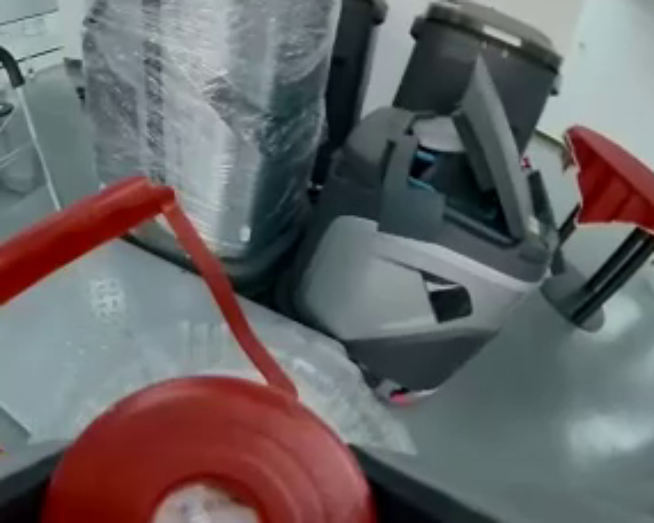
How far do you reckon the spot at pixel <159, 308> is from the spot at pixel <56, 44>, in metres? 3.934 metres.
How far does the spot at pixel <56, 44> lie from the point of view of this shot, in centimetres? 269.9 centimetres.
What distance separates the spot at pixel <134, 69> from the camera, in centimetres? 75.3 centimetres.
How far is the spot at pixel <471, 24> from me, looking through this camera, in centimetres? 115.3 centimetres.
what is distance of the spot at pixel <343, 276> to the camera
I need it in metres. 0.934 metres.
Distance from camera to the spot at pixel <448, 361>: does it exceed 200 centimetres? No.
